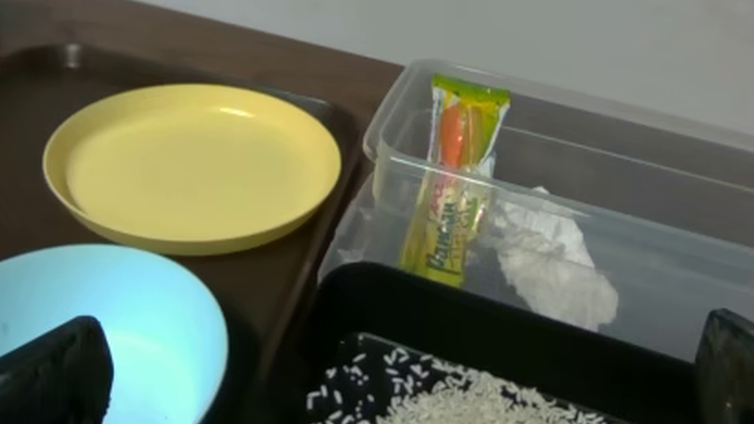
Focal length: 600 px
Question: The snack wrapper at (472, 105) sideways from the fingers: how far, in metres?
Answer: right: 0.046 metres

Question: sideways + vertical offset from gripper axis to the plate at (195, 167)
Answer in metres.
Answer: left: 0.135 metres / down: 0.108 metres

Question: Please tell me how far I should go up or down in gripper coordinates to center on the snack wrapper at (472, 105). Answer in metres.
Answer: down: 0.051 metres

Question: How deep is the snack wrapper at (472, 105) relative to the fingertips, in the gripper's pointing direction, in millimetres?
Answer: 258 millimetres

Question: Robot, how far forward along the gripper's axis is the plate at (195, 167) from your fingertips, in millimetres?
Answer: 289 millimetres

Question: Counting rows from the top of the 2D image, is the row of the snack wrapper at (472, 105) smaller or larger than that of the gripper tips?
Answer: smaller

